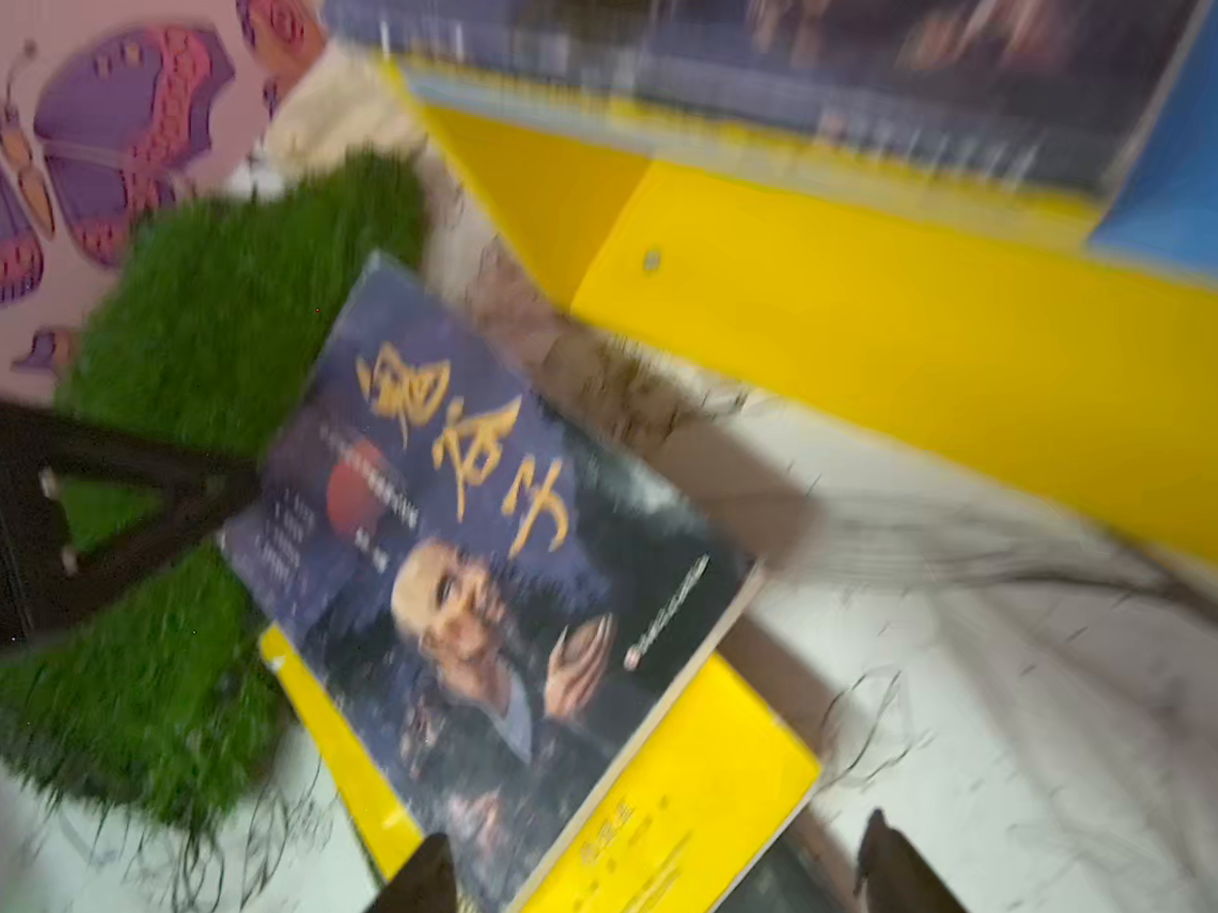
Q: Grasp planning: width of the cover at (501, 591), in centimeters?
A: 13.9 cm
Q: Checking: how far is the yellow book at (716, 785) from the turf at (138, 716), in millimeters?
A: 289 mm
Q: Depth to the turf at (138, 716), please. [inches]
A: 12.5 in
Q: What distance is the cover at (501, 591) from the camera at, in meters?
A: 0.248 m
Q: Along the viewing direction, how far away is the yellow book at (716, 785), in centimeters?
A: 21.6 cm
